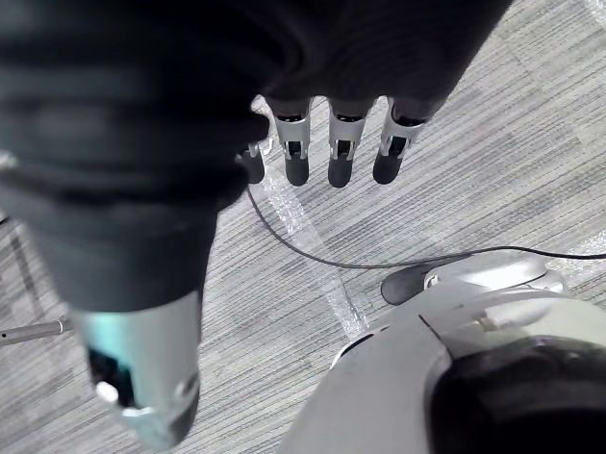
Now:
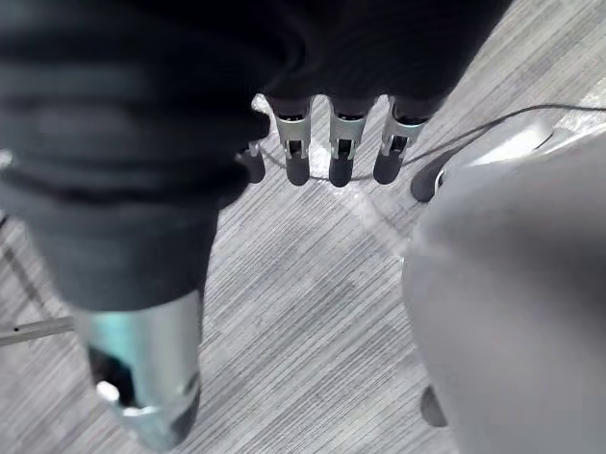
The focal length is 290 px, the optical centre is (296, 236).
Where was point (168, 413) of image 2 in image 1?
on the gripper
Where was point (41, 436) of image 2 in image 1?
[17, 413]
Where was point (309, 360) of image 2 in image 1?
[257, 420]
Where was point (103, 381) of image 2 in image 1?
on the gripper
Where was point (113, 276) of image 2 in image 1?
on the gripper
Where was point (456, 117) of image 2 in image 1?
[442, 233]
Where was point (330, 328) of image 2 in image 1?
[282, 398]
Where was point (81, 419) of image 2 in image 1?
[52, 410]
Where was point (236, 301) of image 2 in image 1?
[203, 348]
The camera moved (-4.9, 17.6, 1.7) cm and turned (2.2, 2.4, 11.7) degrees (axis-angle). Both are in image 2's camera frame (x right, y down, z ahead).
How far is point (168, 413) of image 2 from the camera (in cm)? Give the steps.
Same point in image 1: it moves with the camera, so can't triangulate
Estimated depth ~ 7.2 cm
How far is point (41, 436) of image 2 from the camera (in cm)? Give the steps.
Same point in image 1: (17, 413)
Lens distortion: too large to triangulate
Estimated depth ~ 74.8 cm
